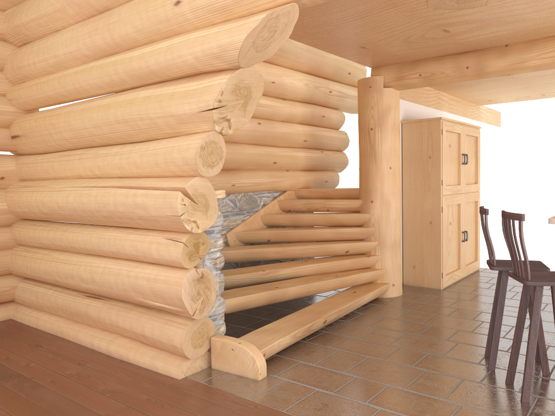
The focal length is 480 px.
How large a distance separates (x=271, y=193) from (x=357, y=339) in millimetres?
2707

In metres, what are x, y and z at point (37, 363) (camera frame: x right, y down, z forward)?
(-2.14, 1.39, 4.29)

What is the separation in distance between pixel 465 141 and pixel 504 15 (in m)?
3.21

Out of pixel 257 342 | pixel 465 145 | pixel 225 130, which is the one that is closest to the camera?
pixel 225 130

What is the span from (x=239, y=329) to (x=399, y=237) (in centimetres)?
261

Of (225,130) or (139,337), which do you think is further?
(139,337)

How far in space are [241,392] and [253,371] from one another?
0.83 feet

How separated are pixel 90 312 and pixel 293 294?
2.06 m

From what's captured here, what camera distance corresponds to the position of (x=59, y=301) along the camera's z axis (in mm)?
5116

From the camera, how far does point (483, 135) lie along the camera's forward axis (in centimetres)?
1027

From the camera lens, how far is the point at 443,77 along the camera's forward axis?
5.80m

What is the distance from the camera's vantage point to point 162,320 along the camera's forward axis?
410 centimetres

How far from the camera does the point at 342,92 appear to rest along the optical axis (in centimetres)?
785

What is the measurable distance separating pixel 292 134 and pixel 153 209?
11.2 feet

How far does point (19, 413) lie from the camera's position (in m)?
3.34

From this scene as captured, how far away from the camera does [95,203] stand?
4402 mm

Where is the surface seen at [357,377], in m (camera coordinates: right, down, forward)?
(0.64, 1.35, 3.82)

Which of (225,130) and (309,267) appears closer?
(225,130)

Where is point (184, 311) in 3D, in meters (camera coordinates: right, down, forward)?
(-0.75, 0.83, 3.85)

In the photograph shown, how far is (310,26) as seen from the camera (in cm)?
458

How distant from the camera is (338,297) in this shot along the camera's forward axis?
562 cm

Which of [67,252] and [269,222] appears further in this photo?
[269,222]

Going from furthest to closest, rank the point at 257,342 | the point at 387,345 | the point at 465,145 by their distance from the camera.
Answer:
the point at 465,145, the point at 387,345, the point at 257,342
